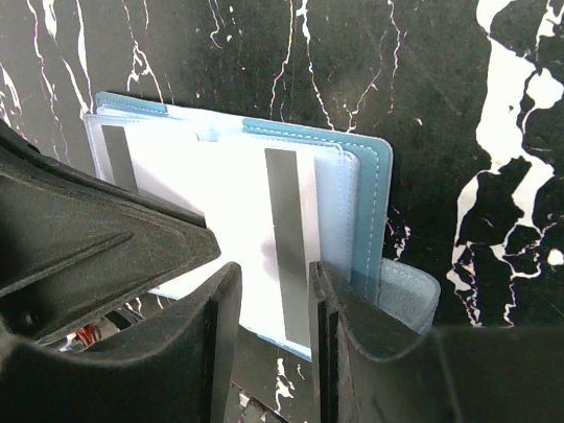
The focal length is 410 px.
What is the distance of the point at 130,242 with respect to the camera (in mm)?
161

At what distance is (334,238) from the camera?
14.2 cm

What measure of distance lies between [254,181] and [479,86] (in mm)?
81

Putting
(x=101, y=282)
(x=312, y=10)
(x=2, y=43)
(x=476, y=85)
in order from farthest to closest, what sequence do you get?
(x=2, y=43) → (x=101, y=282) → (x=312, y=10) → (x=476, y=85)

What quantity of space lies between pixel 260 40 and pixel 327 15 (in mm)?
27

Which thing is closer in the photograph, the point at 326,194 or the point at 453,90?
the point at 453,90

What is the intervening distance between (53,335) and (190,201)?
72mm

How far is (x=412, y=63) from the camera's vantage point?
11.0cm

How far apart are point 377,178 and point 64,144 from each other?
0.696ft

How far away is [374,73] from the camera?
0.386 feet

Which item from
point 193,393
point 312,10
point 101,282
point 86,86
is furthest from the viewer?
point 86,86

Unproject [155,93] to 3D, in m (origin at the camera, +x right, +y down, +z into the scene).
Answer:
(-0.056, -0.052, 0.183)

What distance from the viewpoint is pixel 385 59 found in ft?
0.37

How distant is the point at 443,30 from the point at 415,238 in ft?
0.20

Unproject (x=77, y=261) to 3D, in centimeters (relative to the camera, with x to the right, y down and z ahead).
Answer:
(-7.6, 1.9, 15.4)

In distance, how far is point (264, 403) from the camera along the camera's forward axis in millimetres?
227

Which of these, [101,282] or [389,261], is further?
[101,282]

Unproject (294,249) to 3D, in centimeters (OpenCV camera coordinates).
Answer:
(0.5, 1.4, 15.4)

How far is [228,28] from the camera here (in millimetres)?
145

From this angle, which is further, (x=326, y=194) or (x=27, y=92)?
(x=27, y=92)

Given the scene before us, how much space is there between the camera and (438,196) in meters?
0.12

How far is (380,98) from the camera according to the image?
119 millimetres

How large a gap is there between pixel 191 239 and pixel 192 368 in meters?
0.10
